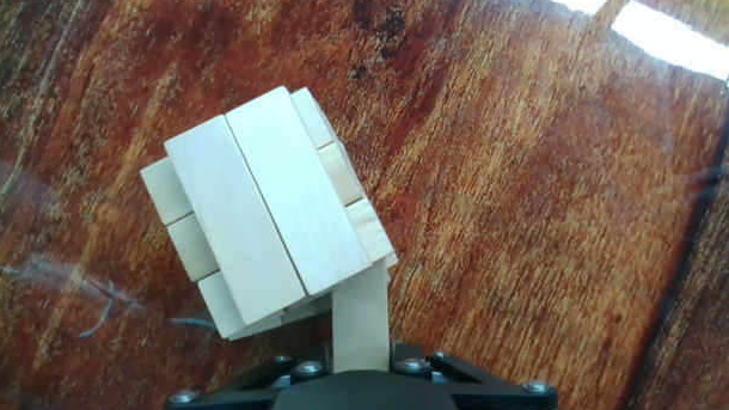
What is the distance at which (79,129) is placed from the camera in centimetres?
31.8

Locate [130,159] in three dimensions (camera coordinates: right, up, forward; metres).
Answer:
(-0.135, 0.026, 0.314)

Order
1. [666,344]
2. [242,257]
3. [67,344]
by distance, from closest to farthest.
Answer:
[242,257] < [666,344] < [67,344]

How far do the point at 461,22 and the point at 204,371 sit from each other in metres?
0.24

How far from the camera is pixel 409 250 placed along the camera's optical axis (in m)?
0.30

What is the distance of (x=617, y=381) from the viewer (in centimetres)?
28.5

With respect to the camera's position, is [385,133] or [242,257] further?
[385,133]

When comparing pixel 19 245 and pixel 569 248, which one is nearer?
pixel 569 248

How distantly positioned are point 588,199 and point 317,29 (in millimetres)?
180

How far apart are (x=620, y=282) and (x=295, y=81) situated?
211mm

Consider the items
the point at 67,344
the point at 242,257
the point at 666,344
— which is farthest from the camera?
the point at 67,344

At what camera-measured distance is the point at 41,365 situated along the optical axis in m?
0.31

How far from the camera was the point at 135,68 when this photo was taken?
0.32m

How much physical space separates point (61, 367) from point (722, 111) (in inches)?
15.43

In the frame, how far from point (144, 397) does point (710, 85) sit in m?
0.36

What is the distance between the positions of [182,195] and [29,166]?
0.16m

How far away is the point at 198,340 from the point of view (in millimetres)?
302

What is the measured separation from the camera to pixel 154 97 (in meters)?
0.32

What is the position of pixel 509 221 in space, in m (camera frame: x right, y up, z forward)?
(0.080, -0.009, 0.296)

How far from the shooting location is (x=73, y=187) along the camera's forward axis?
1.033ft

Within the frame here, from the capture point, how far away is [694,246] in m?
0.29

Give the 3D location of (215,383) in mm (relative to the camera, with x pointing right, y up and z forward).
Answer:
(-82, -98, 300)
